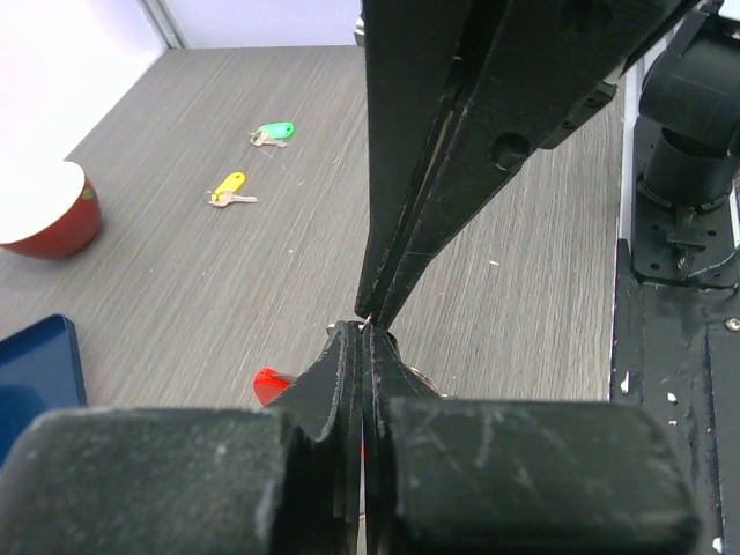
Where along the depth axis is the spot at pixel (467,158), counting from the camera? In m, please. Digits only. -> 0.102
am i right that the spot at pixel (577,84) is further from camera than the spot at pixel (282,103)
Write 1 for yes and 0 for no. -> 0
What's the depth to the spot at pixel (379,128)? In m, please. Digits only. -> 0.104
Say how much deeper the spot at pixel (452,272) sits than the spot at pixel (387,269). In m, please. Digits only. -> 0.258
At what distance from the camera does the spot at pixel (134,481) appear? In m, please. Digits only. -> 0.031
Find the distance between the spot at pixel (452,272) and the spot at pixel (379,128). In m, please. Digits only. -> 0.299
